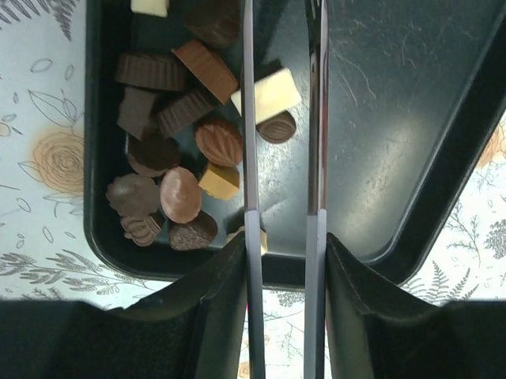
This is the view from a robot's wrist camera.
- tool tip to the white chocolate at (273, 94): 0.087 meters
